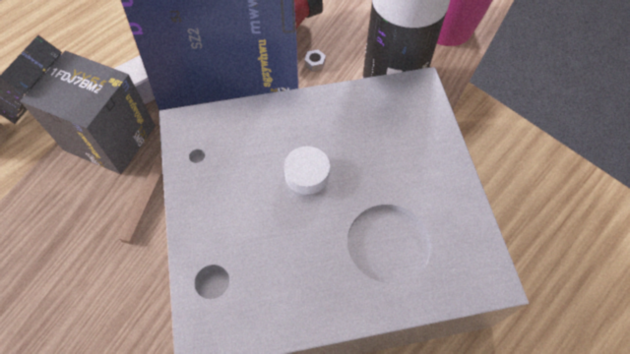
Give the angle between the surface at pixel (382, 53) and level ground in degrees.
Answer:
approx. 90 degrees
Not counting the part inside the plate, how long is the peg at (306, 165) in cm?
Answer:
approx. 1.1 cm
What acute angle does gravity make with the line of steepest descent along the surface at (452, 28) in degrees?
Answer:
approx. 8 degrees
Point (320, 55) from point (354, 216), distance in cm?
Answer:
approx. 18.8 cm
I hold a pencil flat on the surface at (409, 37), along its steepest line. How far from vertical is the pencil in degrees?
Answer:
approx. 0 degrees
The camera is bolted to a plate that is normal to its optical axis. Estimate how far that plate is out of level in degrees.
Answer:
approx. 28 degrees
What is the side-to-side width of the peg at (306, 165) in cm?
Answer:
approx. 2.8 cm
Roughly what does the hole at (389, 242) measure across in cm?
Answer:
approx. 4.9 cm
